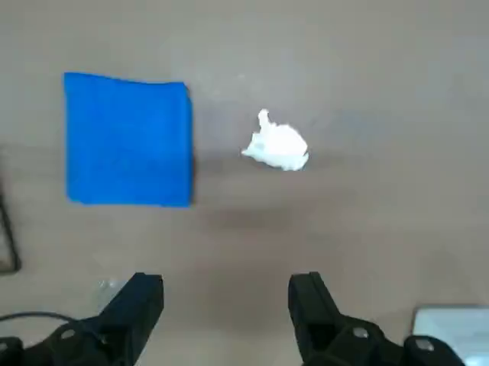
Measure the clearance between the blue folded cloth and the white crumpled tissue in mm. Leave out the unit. 74
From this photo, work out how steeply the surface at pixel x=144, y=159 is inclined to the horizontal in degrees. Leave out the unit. 1
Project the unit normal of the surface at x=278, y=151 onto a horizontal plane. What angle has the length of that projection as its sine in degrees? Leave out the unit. 14
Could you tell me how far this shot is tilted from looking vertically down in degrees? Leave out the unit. 12
